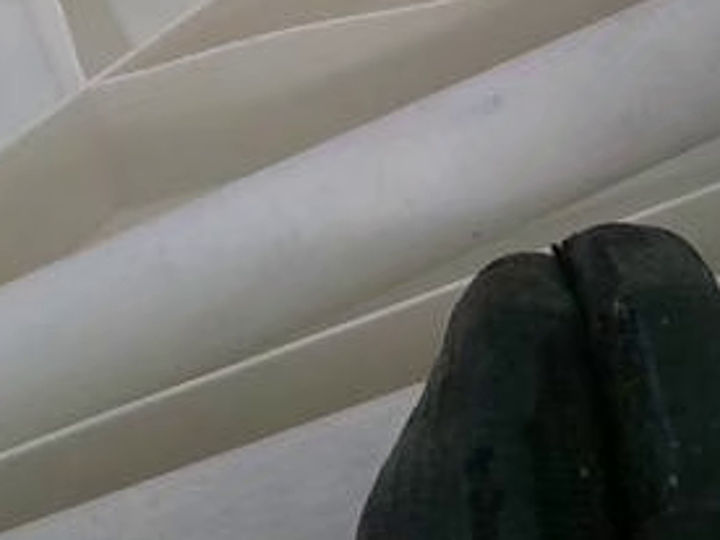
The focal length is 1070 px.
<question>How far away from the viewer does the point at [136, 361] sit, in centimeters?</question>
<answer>18.3 centimeters</answer>
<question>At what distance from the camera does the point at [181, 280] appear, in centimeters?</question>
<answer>18.4 centimeters</answer>
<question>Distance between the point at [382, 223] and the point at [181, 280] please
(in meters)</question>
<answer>0.035 meters</answer>
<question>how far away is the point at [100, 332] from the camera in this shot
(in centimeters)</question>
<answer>18.2 centimeters</answer>
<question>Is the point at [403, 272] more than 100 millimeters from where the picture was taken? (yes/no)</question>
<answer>yes</answer>
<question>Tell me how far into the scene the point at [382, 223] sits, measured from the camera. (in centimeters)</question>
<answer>18.6 centimeters</answer>
